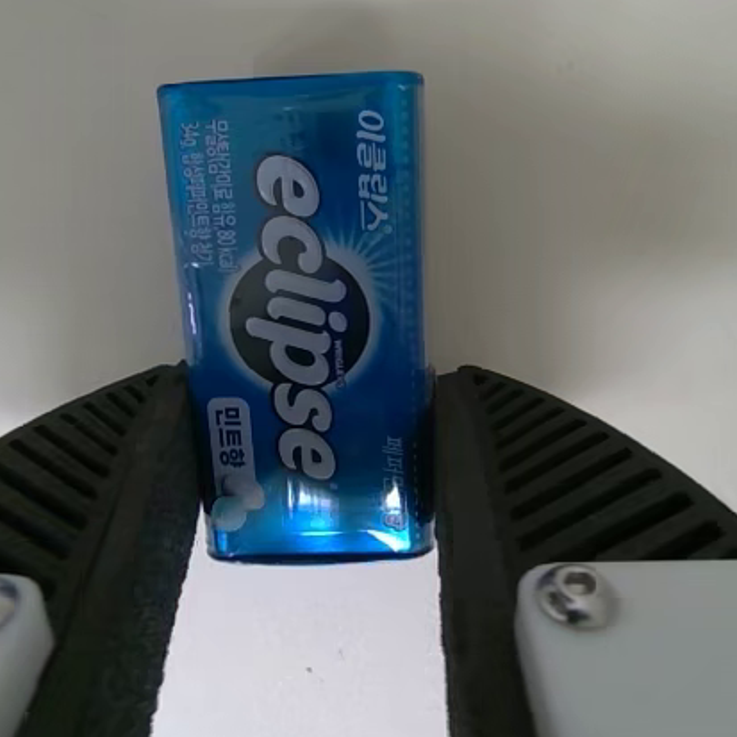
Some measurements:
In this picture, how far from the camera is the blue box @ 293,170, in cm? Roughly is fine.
That's 10 centimetres.
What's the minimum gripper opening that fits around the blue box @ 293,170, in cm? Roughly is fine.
Probably around 4 centimetres.
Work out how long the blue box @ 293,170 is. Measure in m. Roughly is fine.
around 0.07 metres
